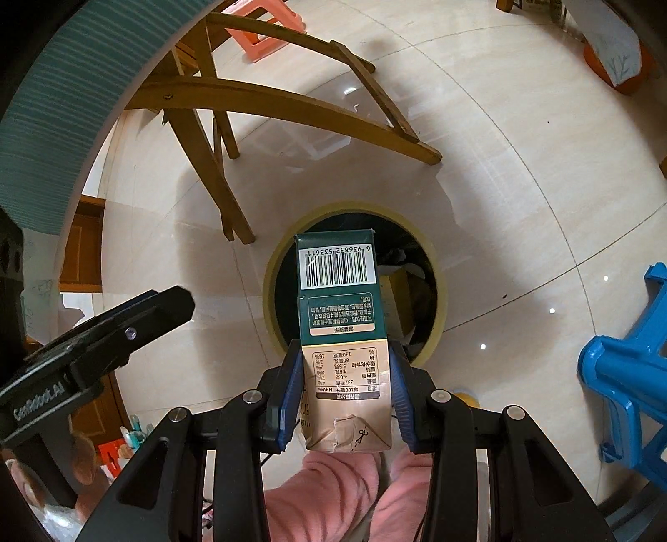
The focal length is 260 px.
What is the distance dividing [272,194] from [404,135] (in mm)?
382

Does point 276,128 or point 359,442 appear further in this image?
point 276,128

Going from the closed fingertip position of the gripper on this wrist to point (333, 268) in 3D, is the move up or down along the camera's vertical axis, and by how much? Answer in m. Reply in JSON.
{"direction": "up", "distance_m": 0.043}

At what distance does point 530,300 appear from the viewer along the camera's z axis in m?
0.399

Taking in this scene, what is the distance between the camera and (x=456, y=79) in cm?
44.8

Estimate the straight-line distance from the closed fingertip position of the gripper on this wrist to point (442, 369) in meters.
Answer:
0.411

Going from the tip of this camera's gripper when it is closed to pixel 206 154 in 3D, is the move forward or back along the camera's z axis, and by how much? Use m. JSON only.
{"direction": "forward", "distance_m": 0.160}

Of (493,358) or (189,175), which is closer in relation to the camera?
(493,358)

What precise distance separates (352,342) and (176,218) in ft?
3.245

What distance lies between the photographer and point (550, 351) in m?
0.378

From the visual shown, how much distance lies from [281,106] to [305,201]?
367mm

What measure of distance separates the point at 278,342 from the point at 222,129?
2.034 feet

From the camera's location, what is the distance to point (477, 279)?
444 mm

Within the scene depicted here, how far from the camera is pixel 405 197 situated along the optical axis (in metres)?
0.502

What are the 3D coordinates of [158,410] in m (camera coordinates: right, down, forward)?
(-0.882, 0.607, 0.876)

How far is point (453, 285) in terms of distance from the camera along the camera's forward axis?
0.460 meters

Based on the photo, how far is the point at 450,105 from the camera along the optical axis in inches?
18.05

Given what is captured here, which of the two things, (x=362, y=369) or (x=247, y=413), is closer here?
(x=247, y=413)

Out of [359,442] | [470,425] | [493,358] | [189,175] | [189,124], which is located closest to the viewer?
[470,425]

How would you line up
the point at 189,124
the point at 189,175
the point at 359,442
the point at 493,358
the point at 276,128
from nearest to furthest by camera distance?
1. the point at 359,442
2. the point at 189,124
3. the point at 493,358
4. the point at 276,128
5. the point at 189,175

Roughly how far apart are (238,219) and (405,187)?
0.356 m

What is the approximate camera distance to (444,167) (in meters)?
0.470

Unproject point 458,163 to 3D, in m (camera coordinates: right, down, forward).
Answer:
(0.242, -0.252, 0.457)

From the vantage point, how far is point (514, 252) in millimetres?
415

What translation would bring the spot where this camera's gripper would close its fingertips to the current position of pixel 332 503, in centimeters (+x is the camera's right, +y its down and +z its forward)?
(-1.8, 30.3, 16.0)

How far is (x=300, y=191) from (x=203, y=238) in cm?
38.2

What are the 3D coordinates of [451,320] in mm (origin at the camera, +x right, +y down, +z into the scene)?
(207, 71, 459)
